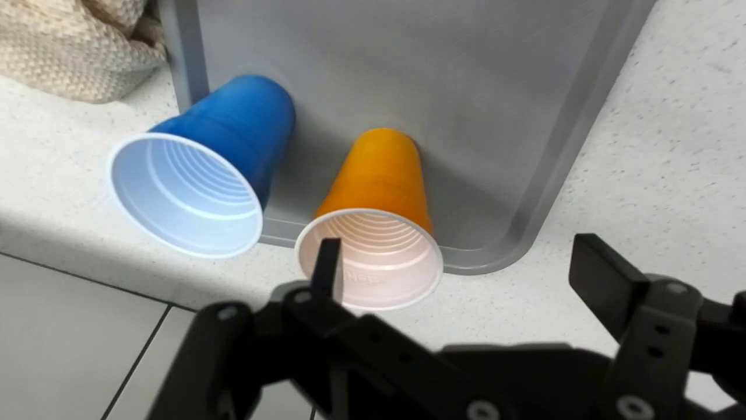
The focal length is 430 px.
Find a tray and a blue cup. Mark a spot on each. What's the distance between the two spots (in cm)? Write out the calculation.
Tray: pixel (482, 74), depth ≈ 30.1 cm
Blue cup: pixel (193, 168), depth ≈ 30.2 cm
Difference in the image plane ≈ 21.6 cm
Depth difference = 30.2 - 30.1 = 0.1 cm
Total distance = √(difference in the image plane² + depth difference²) = √(21.6² + 0.1²) = 21.6 cm
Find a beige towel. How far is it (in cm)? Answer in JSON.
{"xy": [81, 45], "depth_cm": 25.1}
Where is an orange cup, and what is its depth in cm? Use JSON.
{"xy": [384, 229], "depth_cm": 30.6}
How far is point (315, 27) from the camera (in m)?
0.294
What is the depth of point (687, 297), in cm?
10.9
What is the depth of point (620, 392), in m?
0.072
